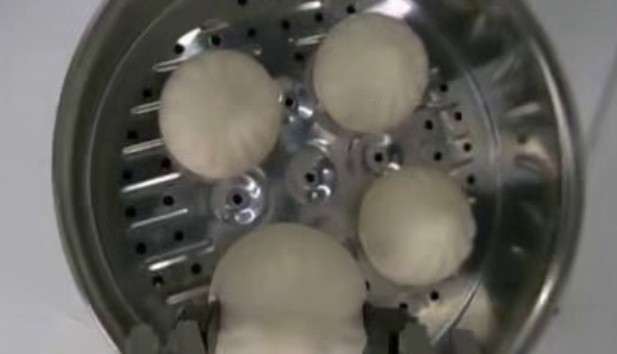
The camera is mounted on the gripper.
Given the buns seen at x=219, y=114 and the spot at pixel x=92, y=301, the farther one from the lens is the buns seen at x=219, y=114.
Given the spot at pixel x=45, y=128 and the spot at pixel x=463, y=131, the farther one from the lens is the spot at pixel x=45, y=128.
Given the spot at pixel x=81, y=123 and the spot at pixel x=6, y=61, the farther one from the lens is the spot at pixel x=6, y=61.
Looking through the camera, the spot at pixel x=299, y=58 is about 14 in away.
From where the picture was taken, the spot at pixel x=339, y=197 is about 14 in away.
The spot at pixel x=463, y=131 and the buns seen at x=219, y=114 are 7 in apart.
